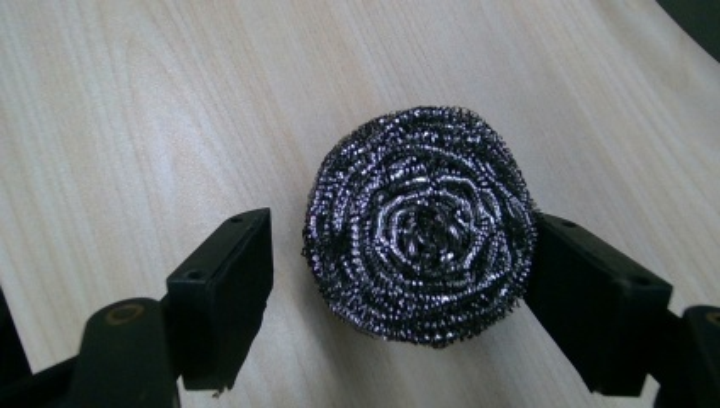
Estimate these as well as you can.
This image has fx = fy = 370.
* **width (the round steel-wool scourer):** 0.05 m
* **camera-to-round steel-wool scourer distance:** 0.08 m
